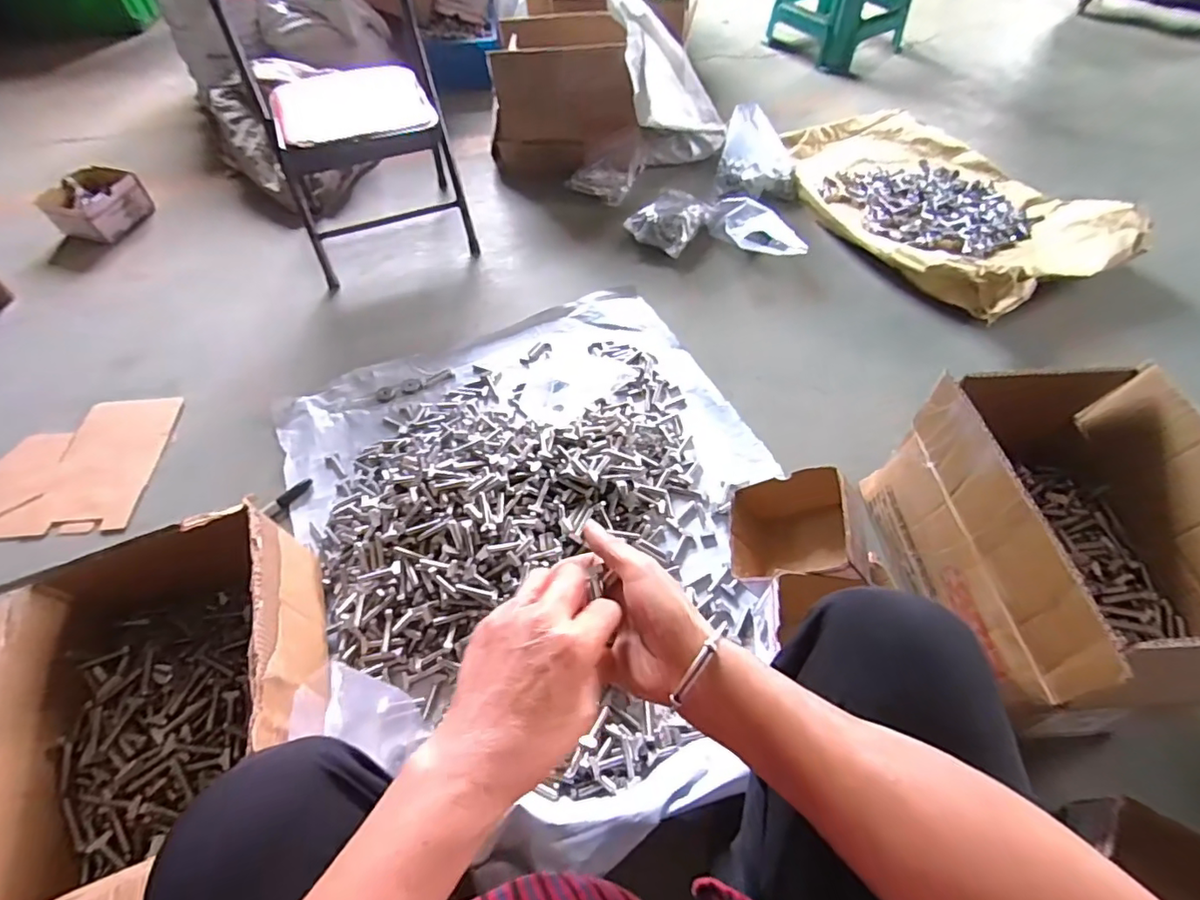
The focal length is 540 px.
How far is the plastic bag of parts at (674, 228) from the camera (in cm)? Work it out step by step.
Opposite edges: (690, 194), (644, 245)
Physical size ≈ 14.9 cm
Apparent size = √((690 − 644)² + (245 − 194)²) = 69 px
Distance = focal length × physical size / apparent size = 540 × 14.9 / 69 = 116.6 cm
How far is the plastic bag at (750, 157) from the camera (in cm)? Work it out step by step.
Opposite edges: (755, 103), (755, 196)
Physical size ≈ 20.5 cm
Apparent size = 196 − 103 = 93 px
Distance = focal length × physical size / apparent size = 540 × 20.5 / 93 = 119.0 cm
